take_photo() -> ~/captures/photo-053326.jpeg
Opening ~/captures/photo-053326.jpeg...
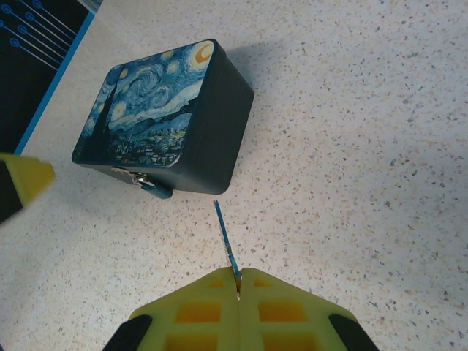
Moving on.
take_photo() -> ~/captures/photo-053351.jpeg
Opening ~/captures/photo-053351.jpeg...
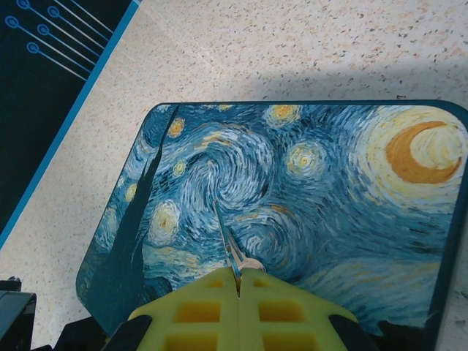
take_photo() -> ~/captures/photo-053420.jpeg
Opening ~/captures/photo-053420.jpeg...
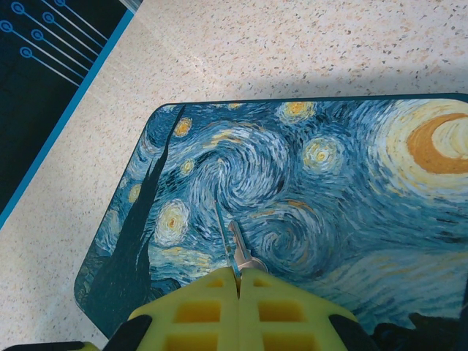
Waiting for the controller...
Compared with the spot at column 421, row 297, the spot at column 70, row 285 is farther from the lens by 20.1 cm.
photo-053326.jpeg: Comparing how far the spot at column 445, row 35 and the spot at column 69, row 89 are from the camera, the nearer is the spot at column 445, row 35.
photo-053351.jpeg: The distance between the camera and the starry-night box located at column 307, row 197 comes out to 10.2 cm.
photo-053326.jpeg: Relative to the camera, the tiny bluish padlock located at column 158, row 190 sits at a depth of 30.1 cm.
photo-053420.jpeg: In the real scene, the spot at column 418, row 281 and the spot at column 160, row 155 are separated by 13.2 cm, point to point.
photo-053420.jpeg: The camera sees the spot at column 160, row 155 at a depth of 15.9 cm.
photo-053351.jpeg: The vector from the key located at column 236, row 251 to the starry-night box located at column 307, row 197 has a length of 3.4 cm.
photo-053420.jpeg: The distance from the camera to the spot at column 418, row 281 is 10.2 cm.
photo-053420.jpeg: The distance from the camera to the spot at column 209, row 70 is 30.7 cm.
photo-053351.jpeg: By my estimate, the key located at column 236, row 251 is 11.0 cm from the camera.
